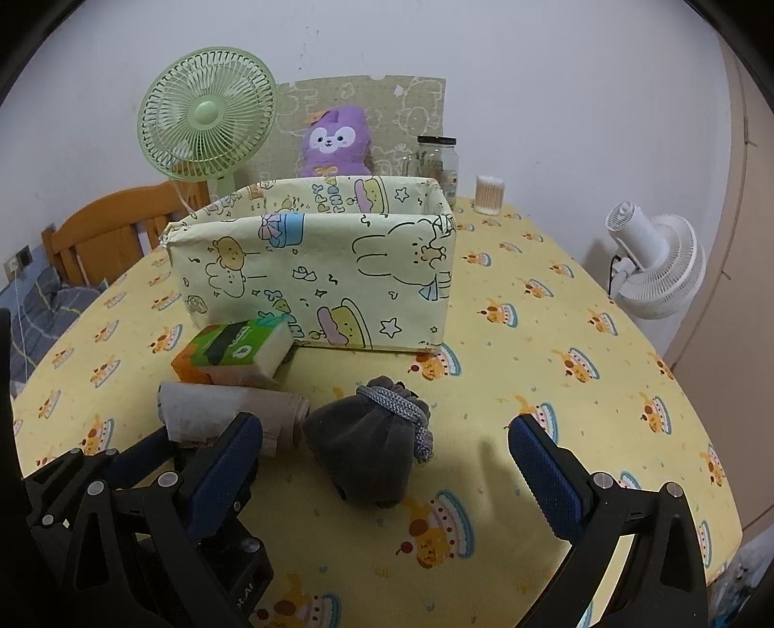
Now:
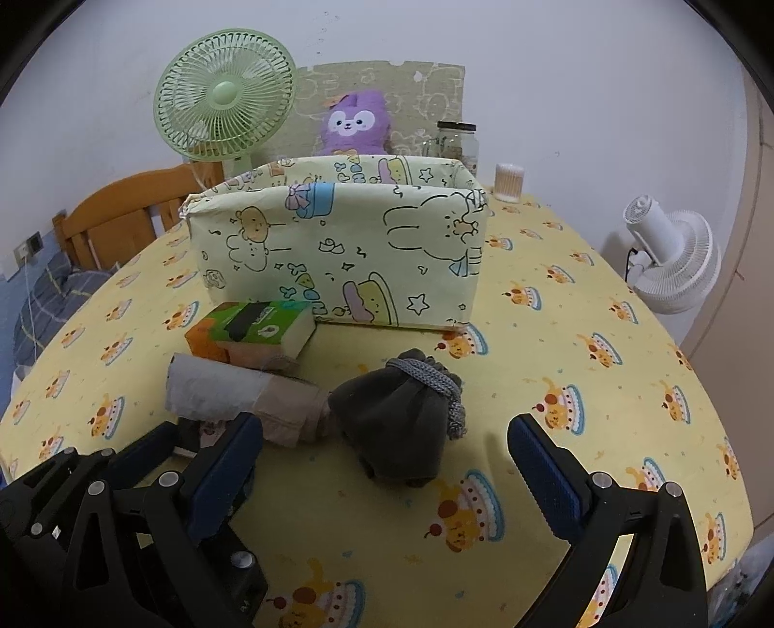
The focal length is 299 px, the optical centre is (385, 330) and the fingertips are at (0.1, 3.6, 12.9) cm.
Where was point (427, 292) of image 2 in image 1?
[399, 316]
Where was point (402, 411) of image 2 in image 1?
[370, 437]
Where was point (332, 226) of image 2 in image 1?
[303, 254]
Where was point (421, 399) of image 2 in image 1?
[388, 426]
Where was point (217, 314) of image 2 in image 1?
[200, 339]
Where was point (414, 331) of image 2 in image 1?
[388, 353]
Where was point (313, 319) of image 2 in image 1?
[291, 341]
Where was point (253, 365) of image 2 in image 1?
[232, 383]
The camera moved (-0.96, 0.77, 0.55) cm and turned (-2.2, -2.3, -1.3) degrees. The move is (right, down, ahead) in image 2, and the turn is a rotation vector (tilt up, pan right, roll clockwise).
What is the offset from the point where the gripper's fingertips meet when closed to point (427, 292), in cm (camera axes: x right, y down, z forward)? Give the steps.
Match in image 1: (399, 316)
Lens distortion: too large to triangulate
Depth ≈ 18.0 cm
Right of the camera = (x − centre x) × depth ÷ focal length = (427 − 385) × 18.0 ÷ 299 = 2.5 cm
Down from the camera = (y − centre y) × depth ÷ focal length = (292 − 330) × 18.0 ÷ 299 = -2.3 cm
From the fingertips = (right, down, depth) − fingertips = (2.5, -2.3, 18.0) − (0.1, 3.6, 12.9) = (2.4, -5.9, 5.1) cm
Between the fingers? no
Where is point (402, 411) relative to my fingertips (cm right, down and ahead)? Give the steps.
Match in image 1: (370, 437)
Lens distortion: too large to triangulate
Depth ≈ 11.7 cm
Right of the camera = (x − centre x) × depth ÷ focal length = (402 − 385) × 11.7 ÷ 299 = 0.7 cm
Down from the camera = (y − centre y) × depth ÷ focal length = (411 − 330) × 11.7 ÷ 299 = 3.2 cm
From the fingertips = (right, down, depth) − fingertips = (0.7, 3.2, 11.7) − (0.1, 3.6, 12.9) = (0.6, -0.4, -1.2) cm
Between the fingers? yes
